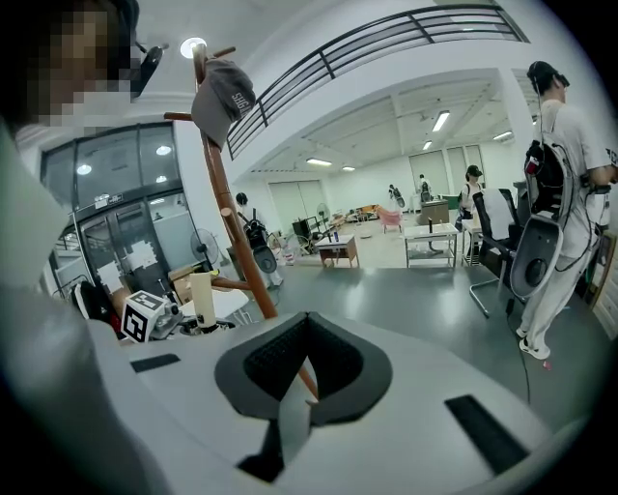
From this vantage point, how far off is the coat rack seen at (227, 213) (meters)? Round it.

0.19

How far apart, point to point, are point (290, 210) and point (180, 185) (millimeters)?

3386

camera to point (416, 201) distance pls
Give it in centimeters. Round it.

523

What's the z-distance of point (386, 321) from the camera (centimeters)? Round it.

118

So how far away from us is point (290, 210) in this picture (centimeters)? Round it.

505

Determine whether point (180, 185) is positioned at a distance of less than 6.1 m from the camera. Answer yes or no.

Yes

